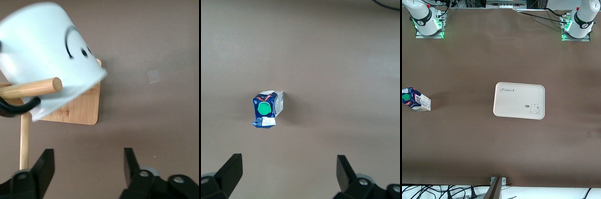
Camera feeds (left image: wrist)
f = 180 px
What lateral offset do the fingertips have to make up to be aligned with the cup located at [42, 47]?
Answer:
My estimate is 3.6cm to the left.
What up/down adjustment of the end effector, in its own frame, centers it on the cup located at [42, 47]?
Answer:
Go 9.5cm up.
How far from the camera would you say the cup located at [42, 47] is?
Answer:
I'd estimate 14.6cm.
